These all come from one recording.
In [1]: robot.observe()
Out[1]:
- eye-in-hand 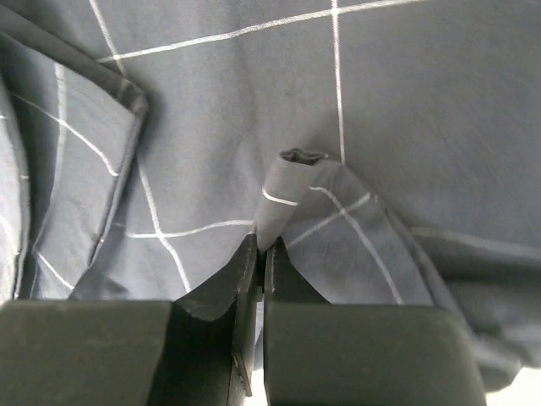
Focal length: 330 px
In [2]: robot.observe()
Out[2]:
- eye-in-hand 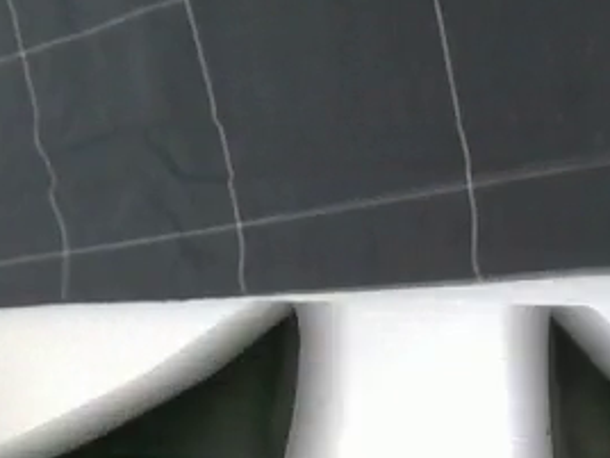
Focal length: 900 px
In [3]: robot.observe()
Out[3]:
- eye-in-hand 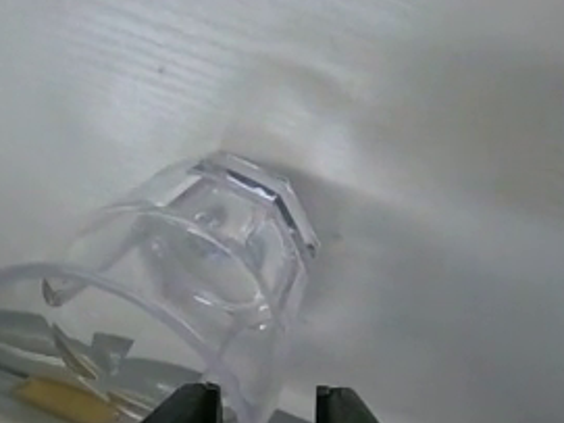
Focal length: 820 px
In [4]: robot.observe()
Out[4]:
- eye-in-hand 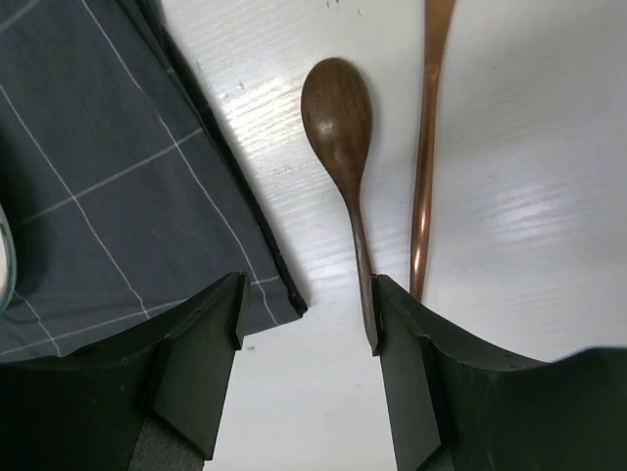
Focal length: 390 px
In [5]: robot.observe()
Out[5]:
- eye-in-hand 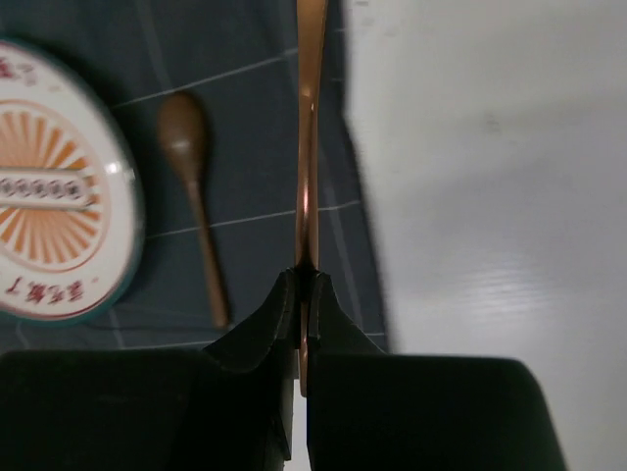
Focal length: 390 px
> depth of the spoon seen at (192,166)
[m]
~0.240 metres
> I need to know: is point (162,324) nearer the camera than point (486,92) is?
No
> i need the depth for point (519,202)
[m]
~0.220 metres
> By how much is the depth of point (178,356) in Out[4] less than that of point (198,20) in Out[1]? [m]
0.040 metres
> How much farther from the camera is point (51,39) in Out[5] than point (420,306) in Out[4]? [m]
0.131 metres
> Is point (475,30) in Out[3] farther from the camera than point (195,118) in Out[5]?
No
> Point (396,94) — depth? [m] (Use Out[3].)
~0.178 metres
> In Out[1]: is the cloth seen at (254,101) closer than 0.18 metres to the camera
Yes
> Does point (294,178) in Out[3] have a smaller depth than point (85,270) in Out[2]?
Yes
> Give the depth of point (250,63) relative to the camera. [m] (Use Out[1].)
~0.129 metres
